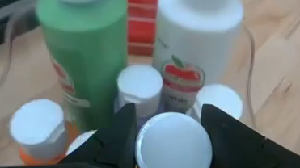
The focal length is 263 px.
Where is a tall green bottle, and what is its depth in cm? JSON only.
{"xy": [82, 43], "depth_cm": 13.7}
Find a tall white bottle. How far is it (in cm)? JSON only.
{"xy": [200, 35], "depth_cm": 13.7}
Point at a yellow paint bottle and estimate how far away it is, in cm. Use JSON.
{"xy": [171, 163], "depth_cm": 8.9}
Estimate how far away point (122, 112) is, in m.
0.09
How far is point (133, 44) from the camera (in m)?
0.31
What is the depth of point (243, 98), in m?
0.28
